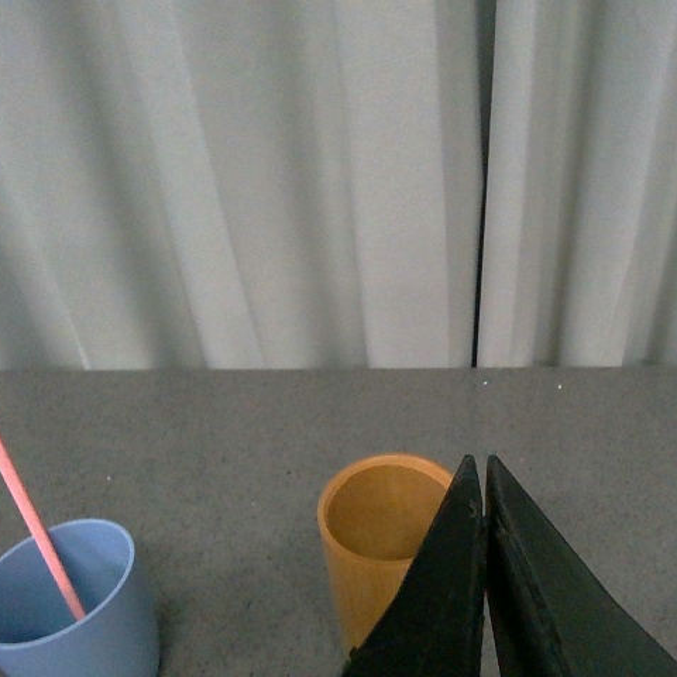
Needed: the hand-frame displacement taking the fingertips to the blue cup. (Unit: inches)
9.1 inches to the left, 8.8 inches down and 4.6 inches forward, gripper frame.
